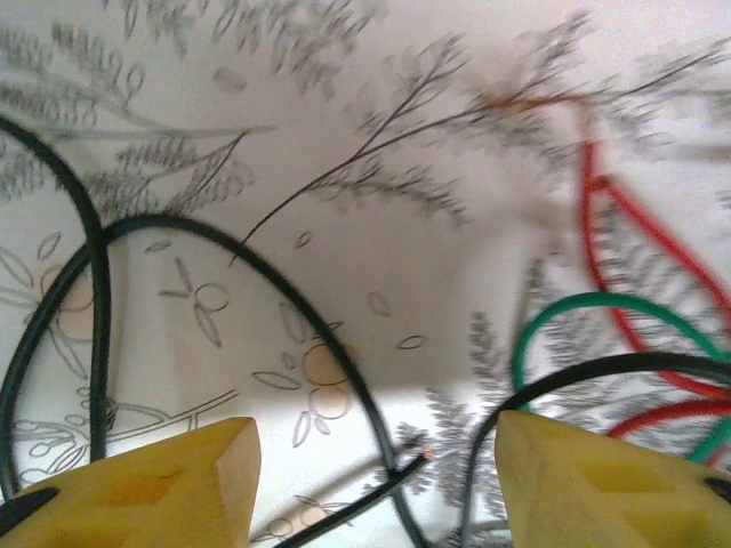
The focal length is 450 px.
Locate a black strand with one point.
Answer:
[292, 299]

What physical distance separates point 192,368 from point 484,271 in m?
0.069

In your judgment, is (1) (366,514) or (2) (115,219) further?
(1) (366,514)

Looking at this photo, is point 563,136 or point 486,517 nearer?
point 563,136

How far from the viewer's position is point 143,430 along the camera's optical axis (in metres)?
0.102

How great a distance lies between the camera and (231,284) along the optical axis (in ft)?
0.312

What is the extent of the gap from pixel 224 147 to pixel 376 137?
1.19 inches

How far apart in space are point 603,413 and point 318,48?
11.0 centimetres

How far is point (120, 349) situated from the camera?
3.79 inches

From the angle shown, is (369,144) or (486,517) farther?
(486,517)

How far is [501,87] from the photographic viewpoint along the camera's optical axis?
90 millimetres

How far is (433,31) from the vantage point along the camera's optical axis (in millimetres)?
86

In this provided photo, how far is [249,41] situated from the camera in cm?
8.3

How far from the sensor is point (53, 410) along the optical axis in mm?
98

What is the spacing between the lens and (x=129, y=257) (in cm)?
9.1

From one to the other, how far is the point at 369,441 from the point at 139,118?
0.286 feet

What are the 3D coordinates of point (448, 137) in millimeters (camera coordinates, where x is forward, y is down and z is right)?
(92, -28, 16)

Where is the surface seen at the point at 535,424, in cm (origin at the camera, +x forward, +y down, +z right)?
(8.4, 2.8, 3.1)
